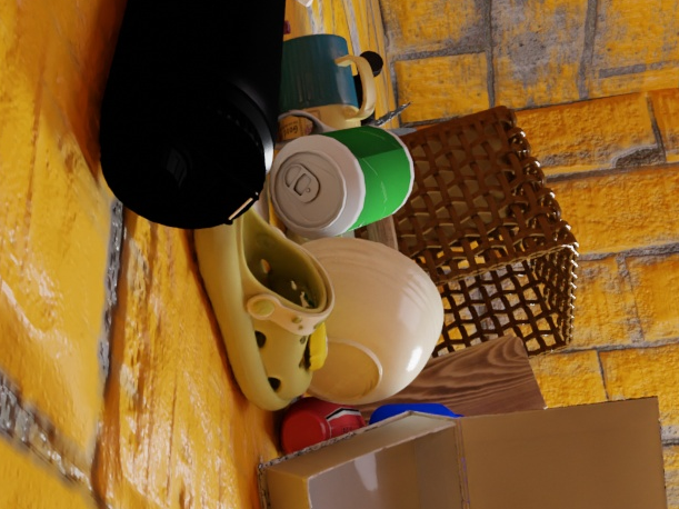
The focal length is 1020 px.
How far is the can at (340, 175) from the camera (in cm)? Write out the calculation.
Opposite edges: (267, 180), (415, 180)
Physical span across the line of sight ~ 13.0 cm
Apparent span = 415 - 267 = 148 px
Distance from the camera = focal length * physical span / apparent span = 1020 * 13.0 / 148 = 89.6 cm
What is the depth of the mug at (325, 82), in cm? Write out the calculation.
Opposite edges: (281, 68), (382, 68)
Physical span across the line of sight ~ 10.0 cm
Apparent span = 382 - 281 = 101 px
Distance from the camera = focal length * physical span / apparent span = 1020 * 10.0 / 101 = 101.0 cm
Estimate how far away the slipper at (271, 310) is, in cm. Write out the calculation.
Opposite edges: (244, 213), (303, 395)
Physical span across the line of sight ~ 13.2 cm
Apparent span = sqrt((303 - 244)**2 + (395 - 213)**2) = 191 px
Distance from the camera = focal length * physical span / apparent span = 1020 * 13.2 / 191 = 70.5 cm
